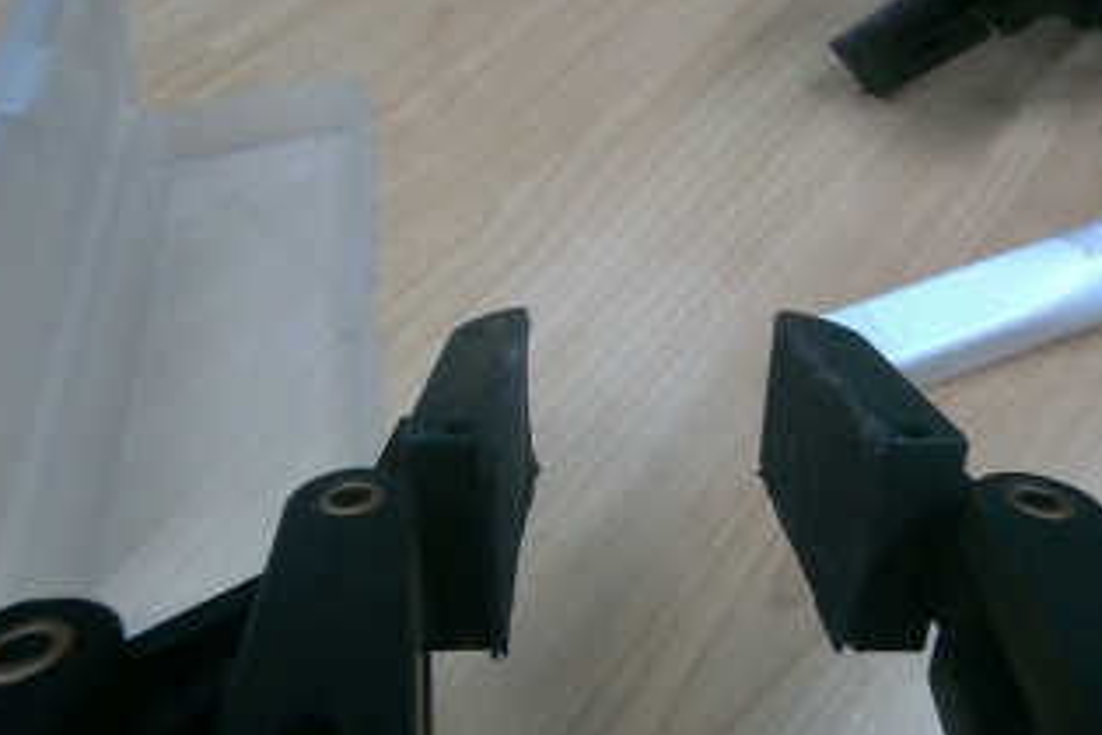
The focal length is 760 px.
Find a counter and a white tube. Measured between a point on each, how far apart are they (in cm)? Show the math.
Counter: at (680, 141), depth: about 24.0 cm
White tube: at (1016, 295), depth: about 17.3 cm
Difference in the image plane: about 8.7 cm
Depth difference = 24.0 - 17.3 = 6.7 cm
Total distance = sqrt(difference in the image plane^2 + depth difference^2) = sqrt(8.7^2 + 6.7^2) = 11.0 cm
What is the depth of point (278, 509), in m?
0.18
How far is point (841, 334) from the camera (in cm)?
9.8
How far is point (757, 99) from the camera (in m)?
0.25
